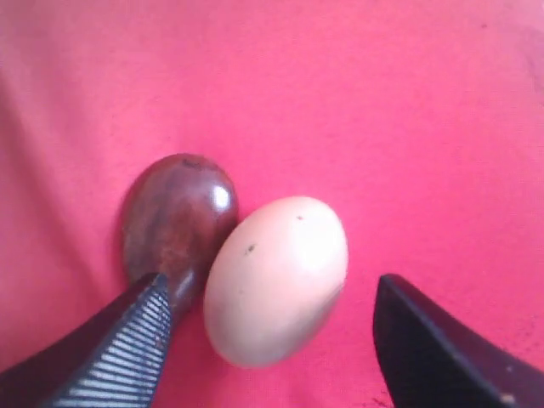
wrist-cam gripper alignment to the pale egg seen at (276, 275)	Right 0mm, then up 8mm.
